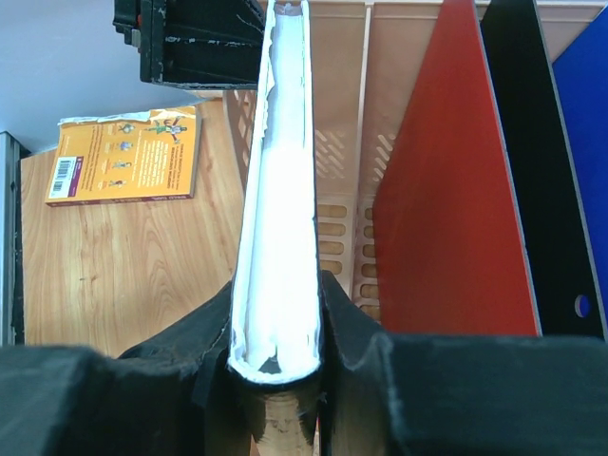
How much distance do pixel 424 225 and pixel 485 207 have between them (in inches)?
3.80

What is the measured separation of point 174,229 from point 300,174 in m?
0.441

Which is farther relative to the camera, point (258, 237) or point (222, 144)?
point (222, 144)

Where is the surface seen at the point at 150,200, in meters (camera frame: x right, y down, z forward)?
(-0.198, -0.035, 0.527)

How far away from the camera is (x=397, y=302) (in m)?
0.351

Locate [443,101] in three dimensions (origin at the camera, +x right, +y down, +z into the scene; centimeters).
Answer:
(8.3, -7.5, 24.0)

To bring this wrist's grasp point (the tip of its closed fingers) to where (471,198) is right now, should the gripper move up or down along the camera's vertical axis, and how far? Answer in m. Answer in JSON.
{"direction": "up", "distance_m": 0.031}

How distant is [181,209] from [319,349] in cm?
47.5

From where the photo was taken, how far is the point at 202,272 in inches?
19.01

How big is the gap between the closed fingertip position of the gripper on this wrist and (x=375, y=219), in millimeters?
320

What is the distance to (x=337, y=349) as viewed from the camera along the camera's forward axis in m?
0.074

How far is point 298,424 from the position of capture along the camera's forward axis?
8.3cm

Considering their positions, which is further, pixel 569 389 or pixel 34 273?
pixel 34 273

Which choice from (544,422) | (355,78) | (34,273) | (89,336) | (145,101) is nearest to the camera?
(544,422)

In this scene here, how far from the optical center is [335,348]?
75 mm

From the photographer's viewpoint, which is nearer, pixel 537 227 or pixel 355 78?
pixel 537 227

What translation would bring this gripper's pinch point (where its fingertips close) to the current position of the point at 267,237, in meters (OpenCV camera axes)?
(-0.002, -0.015, -0.062)

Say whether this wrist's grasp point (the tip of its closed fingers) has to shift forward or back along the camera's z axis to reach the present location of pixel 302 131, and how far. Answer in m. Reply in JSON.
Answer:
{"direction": "back", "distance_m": 0.041}

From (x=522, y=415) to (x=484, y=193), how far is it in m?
0.163

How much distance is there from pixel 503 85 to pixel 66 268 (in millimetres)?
507

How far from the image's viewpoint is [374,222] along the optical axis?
466 millimetres

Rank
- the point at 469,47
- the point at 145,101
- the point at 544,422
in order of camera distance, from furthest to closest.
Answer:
the point at 145,101 > the point at 469,47 > the point at 544,422

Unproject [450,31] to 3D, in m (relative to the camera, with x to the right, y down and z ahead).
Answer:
(0.083, -0.111, 0.229)

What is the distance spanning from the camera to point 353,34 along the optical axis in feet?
0.901

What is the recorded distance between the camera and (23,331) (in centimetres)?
47.6

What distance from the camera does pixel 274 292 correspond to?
80mm

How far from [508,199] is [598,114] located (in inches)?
5.13
